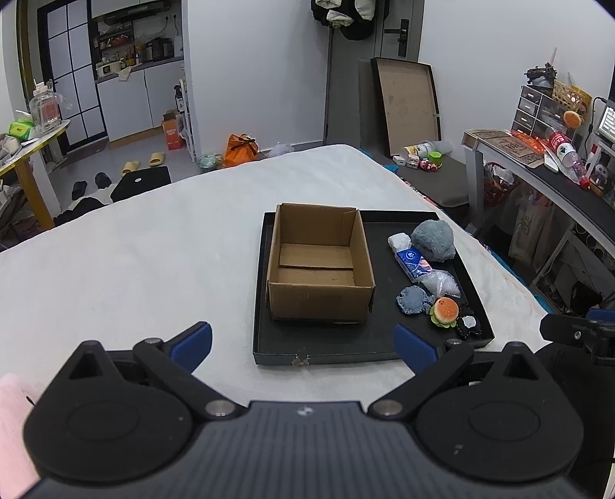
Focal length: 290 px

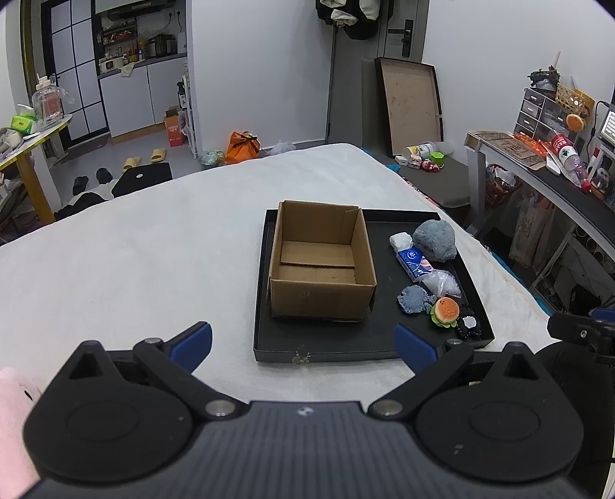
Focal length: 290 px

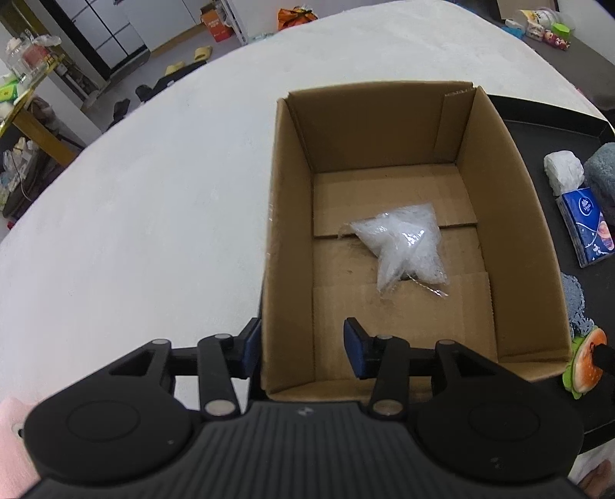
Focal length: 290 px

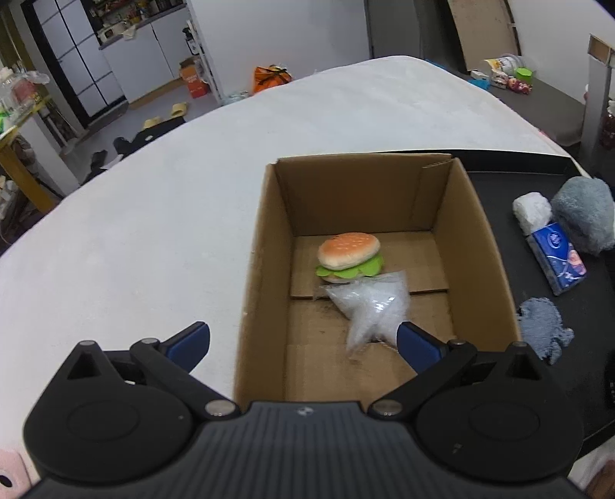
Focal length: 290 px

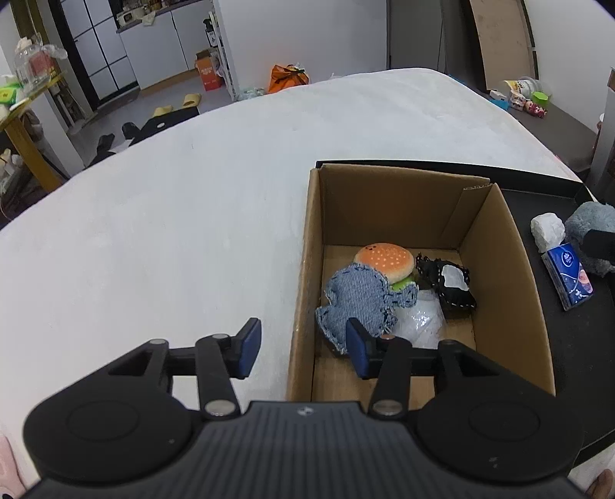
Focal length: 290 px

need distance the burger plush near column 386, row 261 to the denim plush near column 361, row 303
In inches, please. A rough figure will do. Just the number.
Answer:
2
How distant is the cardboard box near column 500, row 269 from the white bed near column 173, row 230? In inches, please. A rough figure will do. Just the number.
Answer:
13
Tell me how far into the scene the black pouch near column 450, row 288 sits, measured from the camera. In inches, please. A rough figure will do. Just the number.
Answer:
8
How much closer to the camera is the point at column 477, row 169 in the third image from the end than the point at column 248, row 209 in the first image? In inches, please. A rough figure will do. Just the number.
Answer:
19
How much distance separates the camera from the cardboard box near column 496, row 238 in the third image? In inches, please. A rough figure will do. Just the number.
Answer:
6
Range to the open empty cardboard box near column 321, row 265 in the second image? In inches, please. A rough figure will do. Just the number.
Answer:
20
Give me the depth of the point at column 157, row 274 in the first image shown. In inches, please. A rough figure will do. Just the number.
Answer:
20
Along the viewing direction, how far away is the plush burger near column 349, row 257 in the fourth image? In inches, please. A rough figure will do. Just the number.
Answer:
8
